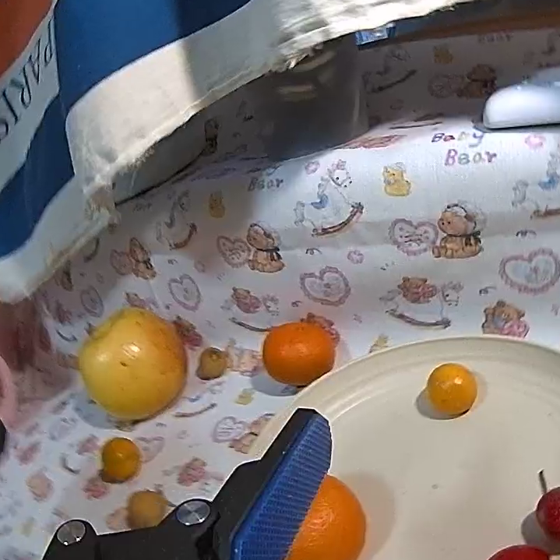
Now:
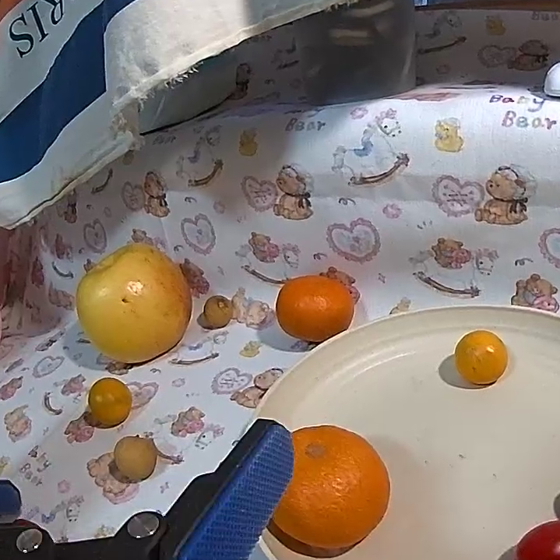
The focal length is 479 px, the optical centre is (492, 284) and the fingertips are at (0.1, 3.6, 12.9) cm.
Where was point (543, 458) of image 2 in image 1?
[514, 480]
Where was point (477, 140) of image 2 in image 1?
[422, 182]
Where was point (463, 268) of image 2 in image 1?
[430, 301]
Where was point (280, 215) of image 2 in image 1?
[255, 269]
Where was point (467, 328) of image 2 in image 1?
[437, 361]
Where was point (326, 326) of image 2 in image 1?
[309, 370]
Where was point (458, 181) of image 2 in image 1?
[411, 223]
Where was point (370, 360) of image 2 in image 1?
[350, 400]
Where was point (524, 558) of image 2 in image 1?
out of view
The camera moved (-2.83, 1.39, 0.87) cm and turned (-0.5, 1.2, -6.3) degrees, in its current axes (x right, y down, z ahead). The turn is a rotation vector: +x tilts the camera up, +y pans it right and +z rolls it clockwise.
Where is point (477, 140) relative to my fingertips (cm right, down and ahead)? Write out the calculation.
Same point in image 1: (422, 182)
Lens distortion: small
With the camera's turn undone = (422, 182) rotated by (0.5, -1.2, 6.3) degrees = (424, 170)
Parallax in x = 424 - 477 = -53 px
Pixels from centre = 424 - 492 = -68 px
Depth = (focal length * move right - pixels from centre * move ahead) / parallax = (479 * (-2.83) - (-68) * 0.87) / (-53) = (-1355.57 - (-59.16)) / (-53) = -1296.41 / (-53) = 24.5 cm
Right of the camera: about -0.8 cm
Down from the camera: about -7.6 cm
Offset = (right, down, depth) - fingertips = (-0.8, -7.6, 24.5) - (0.1, 3.6, 12.9) = (-0.9, -11.2, 11.6) cm
Between the fingers? no
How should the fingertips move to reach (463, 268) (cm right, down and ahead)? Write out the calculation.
Same point in image 1: (430, 301)
Lens distortion: small
With the camera's turn undone = (430, 301) rotated by (0.5, -1.2, 6.3) degrees = (419, 289)
Parallax in x = 419 - 463 = -44 px
Pixels from centre = 419 - 492 = -73 px
Depth = (focal length * move right - pixels from centre * move ahead) / parallax = (479 * (-2.83) - (-73) * 0.87) / (-44) = (-1355.57 - (-63.51)) / (-44) = -1292.06 / (-44) = 29.4 cm
Right of the camera = (x - centre x) * depth / focal length = (463 - 492) * 29.4 / 479 = -1.8 cm
Down from the camera = (y - centre y) * depth / focal length = (268 - 284) * 29.4 / 479 = -1.0 cm
Offset = (right, down, depth) - fingertips = (-1.8, -1.0, 29.4) - (0.1, 3.6, 12.9) = (-1.9, -4.6, 16.5) cm
Between the fingers? no
